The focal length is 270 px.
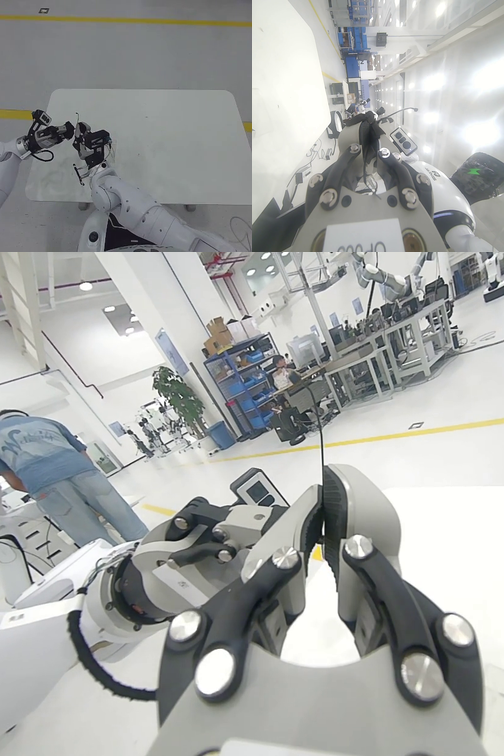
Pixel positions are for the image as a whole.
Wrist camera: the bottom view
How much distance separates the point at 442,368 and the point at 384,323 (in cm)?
101.7

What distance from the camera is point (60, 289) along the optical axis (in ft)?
19.801

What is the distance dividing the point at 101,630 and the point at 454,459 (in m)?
1.994

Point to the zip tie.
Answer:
[320, 449]

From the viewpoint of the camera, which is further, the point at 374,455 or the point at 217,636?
the point at 374,455

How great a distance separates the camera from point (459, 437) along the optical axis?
1673 millimetres

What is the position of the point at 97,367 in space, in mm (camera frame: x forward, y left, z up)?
(6423, 3058, 2880)

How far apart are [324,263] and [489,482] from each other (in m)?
4.097

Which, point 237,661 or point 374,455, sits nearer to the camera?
point 237,661

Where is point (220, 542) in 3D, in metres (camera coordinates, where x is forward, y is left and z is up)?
(0.165, 0.015, -0.021)

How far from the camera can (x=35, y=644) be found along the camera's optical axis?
220 mm

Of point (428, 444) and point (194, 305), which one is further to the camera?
point (194, 305)

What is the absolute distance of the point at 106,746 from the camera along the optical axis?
141.2 centimetres

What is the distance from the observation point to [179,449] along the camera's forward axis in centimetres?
637.8

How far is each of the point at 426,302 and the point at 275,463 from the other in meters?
2.943

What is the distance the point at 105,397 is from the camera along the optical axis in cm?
655.4

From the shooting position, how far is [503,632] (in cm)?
24.3

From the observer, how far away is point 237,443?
555.6 cm
